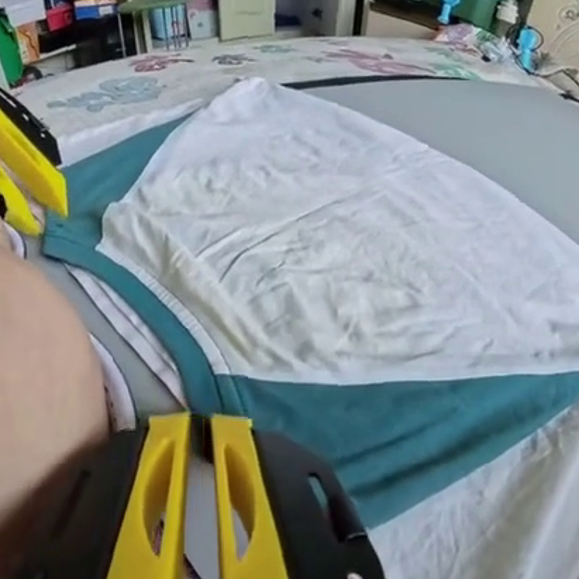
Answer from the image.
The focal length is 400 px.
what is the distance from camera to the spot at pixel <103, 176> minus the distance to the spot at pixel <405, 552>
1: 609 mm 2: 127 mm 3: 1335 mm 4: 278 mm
4

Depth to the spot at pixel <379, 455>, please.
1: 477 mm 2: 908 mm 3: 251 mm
3

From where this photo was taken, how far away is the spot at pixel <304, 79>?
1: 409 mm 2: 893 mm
2

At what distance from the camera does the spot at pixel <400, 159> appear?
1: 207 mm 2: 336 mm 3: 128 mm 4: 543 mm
4

